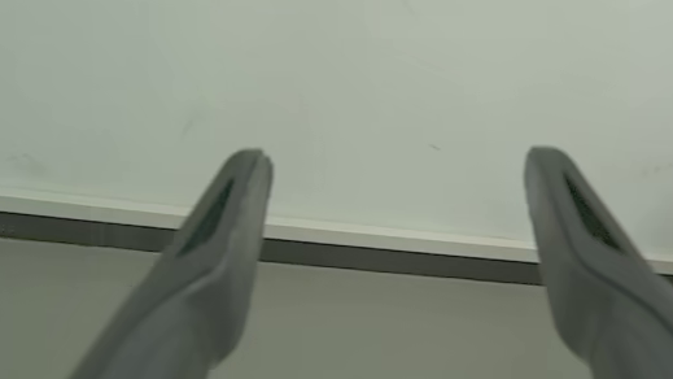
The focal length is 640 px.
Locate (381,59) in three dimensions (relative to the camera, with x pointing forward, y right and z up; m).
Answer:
(0.665, 0.049, 0.140)

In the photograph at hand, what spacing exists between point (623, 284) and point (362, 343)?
69.5 centimetres

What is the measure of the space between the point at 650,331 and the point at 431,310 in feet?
2.464

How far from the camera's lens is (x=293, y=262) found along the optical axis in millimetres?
826

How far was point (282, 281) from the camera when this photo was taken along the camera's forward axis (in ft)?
2.648

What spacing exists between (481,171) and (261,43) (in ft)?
0.998

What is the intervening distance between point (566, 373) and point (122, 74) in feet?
1.988

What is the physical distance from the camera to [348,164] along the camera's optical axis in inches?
29.34

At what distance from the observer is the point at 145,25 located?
638 millimetres

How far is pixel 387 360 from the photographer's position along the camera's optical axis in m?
0.736

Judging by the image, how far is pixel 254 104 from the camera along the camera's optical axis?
695 mm

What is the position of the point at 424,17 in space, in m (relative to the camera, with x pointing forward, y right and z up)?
(0.639, 0.092, 0.179)

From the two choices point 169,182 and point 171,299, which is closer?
point 171,299

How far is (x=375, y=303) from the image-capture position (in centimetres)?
80.3

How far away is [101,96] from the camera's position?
684 millimetres

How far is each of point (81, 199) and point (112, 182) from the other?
0.145 feet

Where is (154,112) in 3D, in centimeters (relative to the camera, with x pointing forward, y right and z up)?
(69.8, -19.6, 8.5)

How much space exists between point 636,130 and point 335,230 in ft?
1.256

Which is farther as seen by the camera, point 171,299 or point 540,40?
point 540,40

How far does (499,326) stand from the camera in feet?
2.626

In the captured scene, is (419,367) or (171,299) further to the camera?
(419,367)
